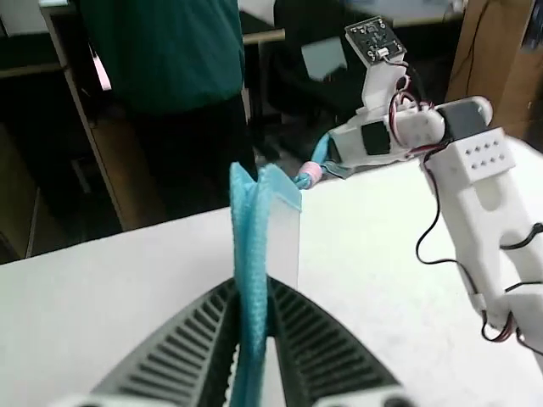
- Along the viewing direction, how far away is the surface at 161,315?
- 43.6 cm
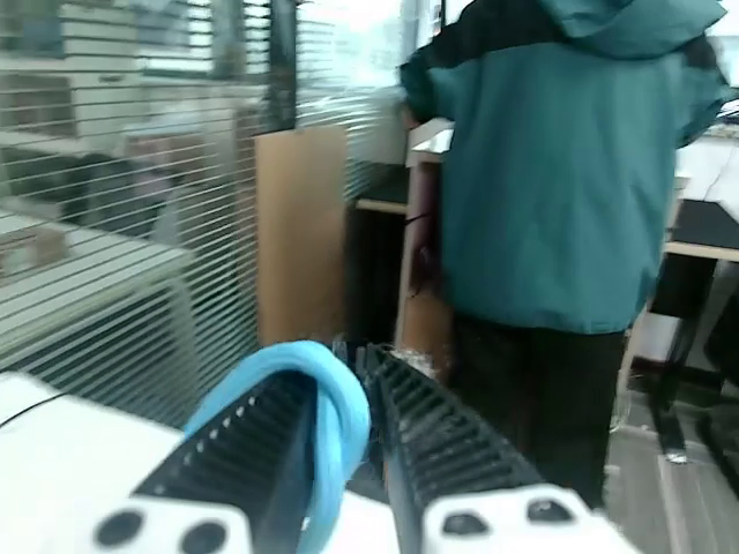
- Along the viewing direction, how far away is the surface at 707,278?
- 178.1 cm
